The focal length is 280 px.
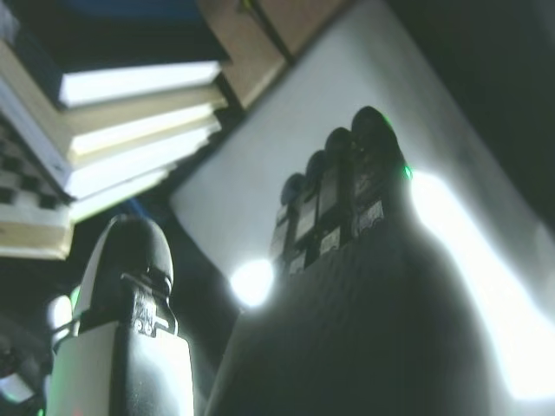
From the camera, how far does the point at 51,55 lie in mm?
156

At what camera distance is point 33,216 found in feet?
0.788

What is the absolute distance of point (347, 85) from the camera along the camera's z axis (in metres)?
0.350

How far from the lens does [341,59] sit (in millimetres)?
341

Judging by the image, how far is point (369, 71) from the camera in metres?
0.345
